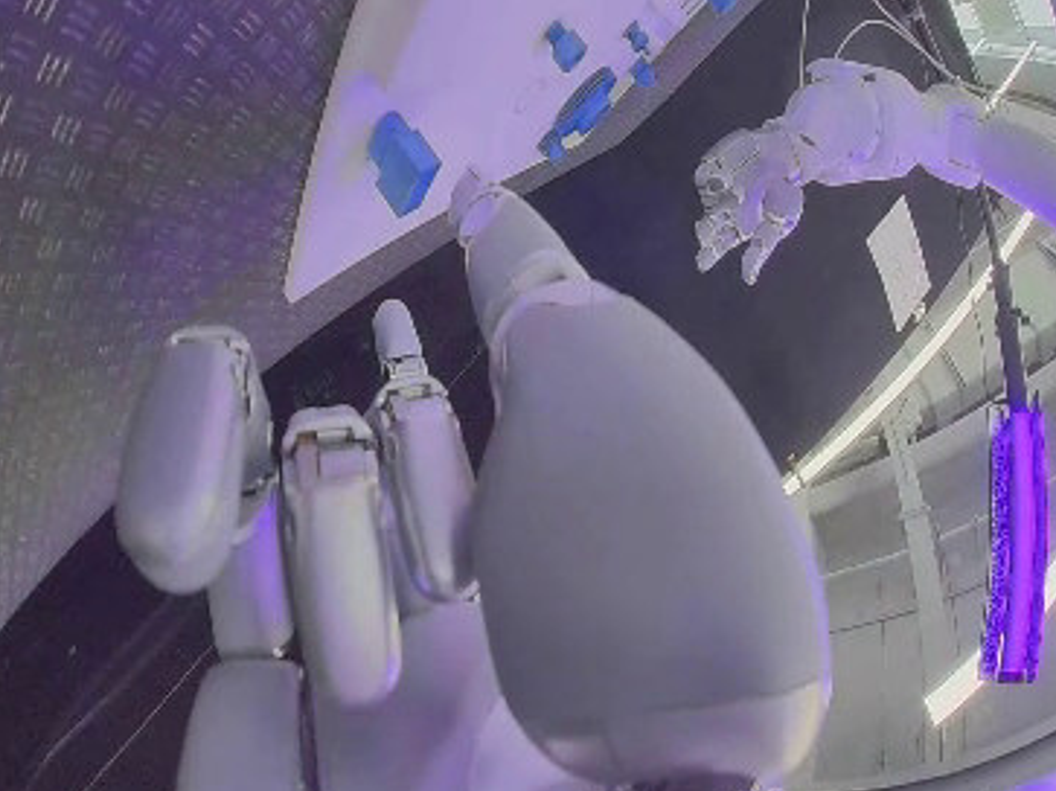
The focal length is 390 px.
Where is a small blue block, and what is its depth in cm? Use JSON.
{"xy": [408, 164], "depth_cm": 12.6}
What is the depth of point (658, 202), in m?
1.018
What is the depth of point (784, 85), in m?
0.631
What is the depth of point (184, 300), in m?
0.109
